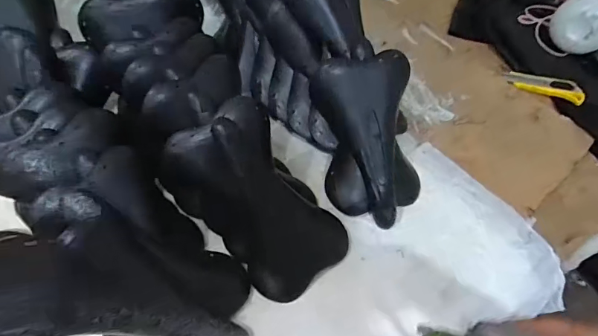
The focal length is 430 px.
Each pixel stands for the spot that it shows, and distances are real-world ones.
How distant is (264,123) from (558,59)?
2.113ft

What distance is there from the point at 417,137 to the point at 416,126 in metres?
0.022

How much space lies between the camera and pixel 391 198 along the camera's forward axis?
640 mm

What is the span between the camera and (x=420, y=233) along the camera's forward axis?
2.132 ft

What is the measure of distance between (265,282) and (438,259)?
25.7 centimetres

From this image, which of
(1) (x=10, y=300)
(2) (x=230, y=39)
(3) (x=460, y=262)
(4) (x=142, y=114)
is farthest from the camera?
(2) (x=230, y=39)

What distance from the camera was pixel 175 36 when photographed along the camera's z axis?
593 mm

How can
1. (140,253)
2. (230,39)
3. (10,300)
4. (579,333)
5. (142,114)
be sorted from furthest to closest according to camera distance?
(230,39) → (142,114) → (140,253) → (10,300) → (579,333)

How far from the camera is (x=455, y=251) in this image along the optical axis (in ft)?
2.099

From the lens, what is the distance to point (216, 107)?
566mm

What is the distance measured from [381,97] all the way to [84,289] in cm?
44.6

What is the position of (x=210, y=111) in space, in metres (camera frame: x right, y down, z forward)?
(-0.116, -0.074, 0.562)

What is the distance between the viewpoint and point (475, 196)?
682 millimetres

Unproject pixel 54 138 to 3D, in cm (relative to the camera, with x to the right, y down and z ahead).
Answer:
(-29.1, -3.5, 50.8)

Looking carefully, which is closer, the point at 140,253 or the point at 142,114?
the point at 140,253

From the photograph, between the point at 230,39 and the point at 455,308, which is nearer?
the point at 455,308

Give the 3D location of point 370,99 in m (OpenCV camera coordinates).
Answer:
(0.101, -0.096, 0.600)

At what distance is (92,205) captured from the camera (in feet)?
1.544

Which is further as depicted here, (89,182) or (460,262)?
(460,262)

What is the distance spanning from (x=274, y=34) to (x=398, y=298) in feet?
1.401

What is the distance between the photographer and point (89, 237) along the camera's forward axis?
17.52 inches

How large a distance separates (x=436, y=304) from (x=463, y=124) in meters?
0.315

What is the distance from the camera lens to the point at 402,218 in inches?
25.91
